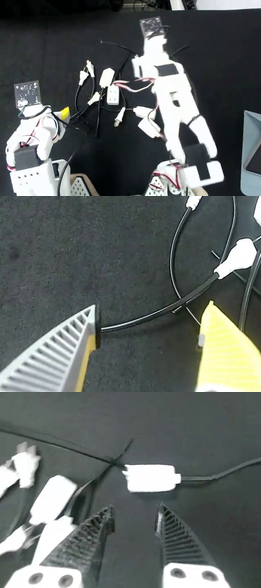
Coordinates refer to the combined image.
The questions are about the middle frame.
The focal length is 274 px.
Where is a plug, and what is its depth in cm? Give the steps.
Position in the image: (239, 254)
Opposite edges: (226, 276), (253, 242)
Size in the image = sqrt((253 - 226)^2 + (276 - 242)^2) = 43 px
True size: about 3.4 cm
Depth = focal length * true size / size in the image = 274 * 3.4 / 43 = 21.7 cm
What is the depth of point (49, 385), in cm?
8.2
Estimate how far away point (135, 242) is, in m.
0.233
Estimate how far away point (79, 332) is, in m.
0.110
